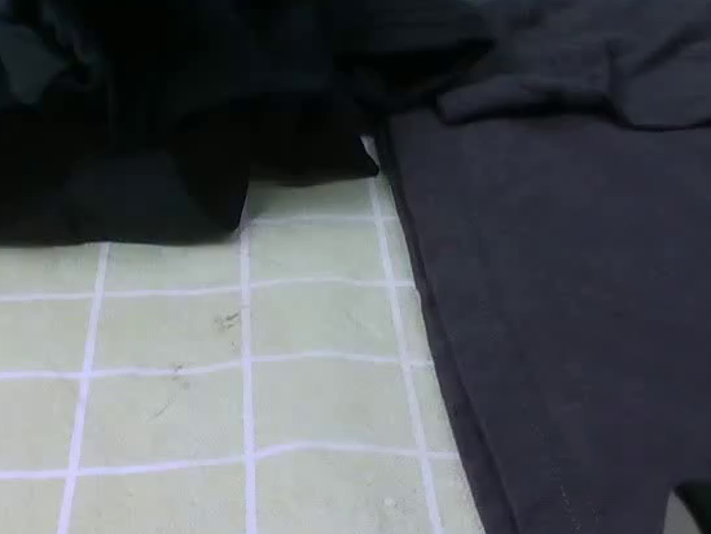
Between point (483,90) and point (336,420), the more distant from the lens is point (483,90).
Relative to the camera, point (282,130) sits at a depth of 40.5 centimetres.
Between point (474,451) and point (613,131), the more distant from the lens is point (613,131).
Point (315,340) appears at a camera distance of 35.7 centimetres.
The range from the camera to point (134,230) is 39.5 centimetres.
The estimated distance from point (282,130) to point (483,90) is 9.9 centimetres.
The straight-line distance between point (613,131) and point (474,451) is 18.0 centimetres.
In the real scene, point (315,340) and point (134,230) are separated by 8.2 centimetres, point to point.
